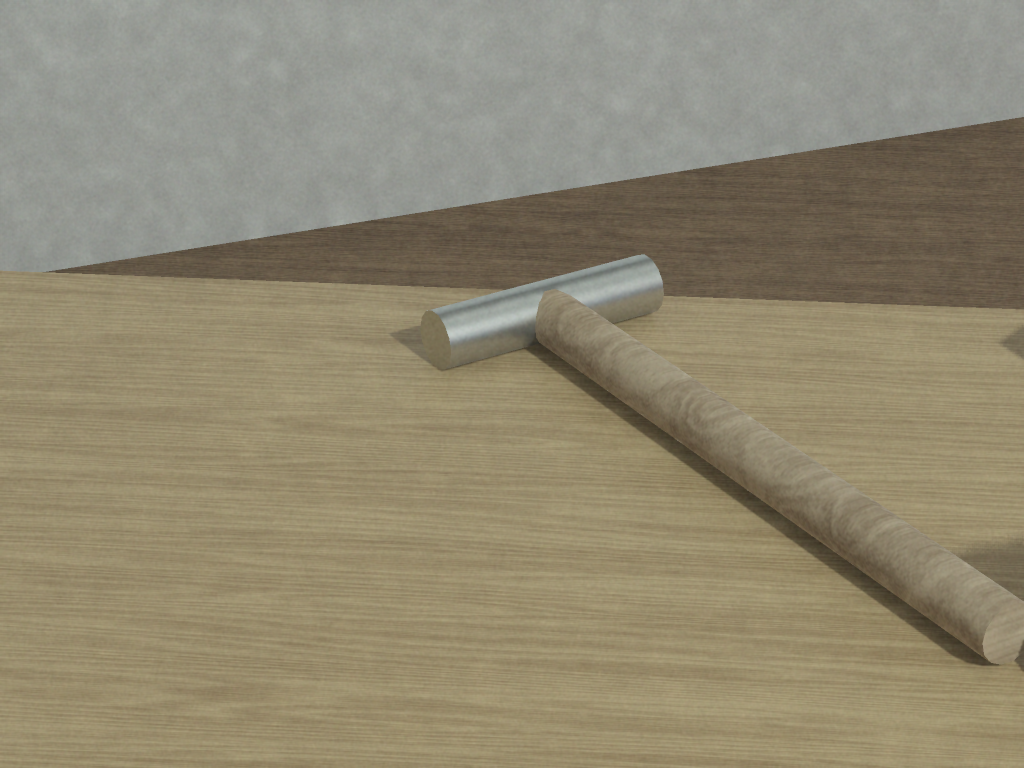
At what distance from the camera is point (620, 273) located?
52.91 inches

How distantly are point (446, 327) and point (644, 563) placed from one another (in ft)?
0.60

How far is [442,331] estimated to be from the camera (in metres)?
1.30

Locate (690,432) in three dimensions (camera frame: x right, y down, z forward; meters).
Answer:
(0.073, 0.020, 1.228)

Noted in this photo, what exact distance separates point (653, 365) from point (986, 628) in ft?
0.76

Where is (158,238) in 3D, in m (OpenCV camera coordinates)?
(-0.422, -0.174, 3.604)

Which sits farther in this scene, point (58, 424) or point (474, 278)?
point (474, 278)

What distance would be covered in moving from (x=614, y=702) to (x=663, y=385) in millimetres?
207

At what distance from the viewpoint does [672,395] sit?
124.1 cm

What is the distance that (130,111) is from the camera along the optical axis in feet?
11.56

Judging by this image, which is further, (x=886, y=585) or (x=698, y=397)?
(x=698, y=397)

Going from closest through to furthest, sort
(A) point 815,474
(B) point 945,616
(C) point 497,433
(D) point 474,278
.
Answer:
(B) point 945,616 → (A) point 815,474 → (C) point 497,433 → (D) point 474,278

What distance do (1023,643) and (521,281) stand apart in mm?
2450

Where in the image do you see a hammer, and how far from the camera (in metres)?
(725, 438), 1.210 metres

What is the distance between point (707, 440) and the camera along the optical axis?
1.22 meters

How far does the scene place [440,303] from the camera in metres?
1.38

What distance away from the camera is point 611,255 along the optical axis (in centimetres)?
359.3

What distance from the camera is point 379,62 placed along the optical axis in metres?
3.61
